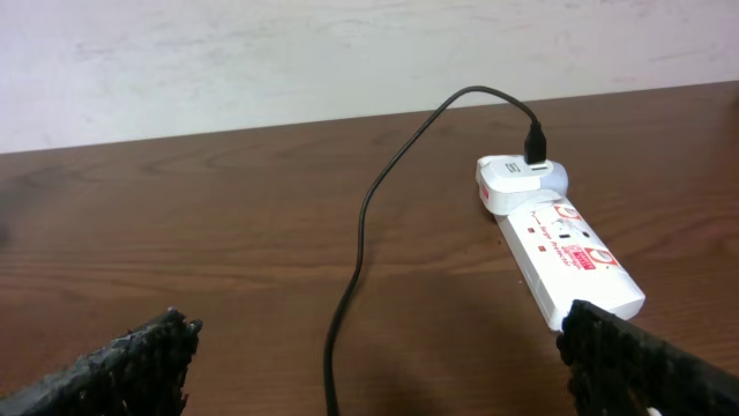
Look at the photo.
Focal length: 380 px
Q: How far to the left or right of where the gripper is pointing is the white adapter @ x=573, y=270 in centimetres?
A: 14.7 cm right
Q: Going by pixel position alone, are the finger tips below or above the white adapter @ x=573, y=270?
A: below
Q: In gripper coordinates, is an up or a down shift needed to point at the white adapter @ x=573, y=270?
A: down
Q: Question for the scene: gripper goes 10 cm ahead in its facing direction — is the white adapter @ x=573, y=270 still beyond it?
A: yep
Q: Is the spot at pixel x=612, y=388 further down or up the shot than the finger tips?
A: down
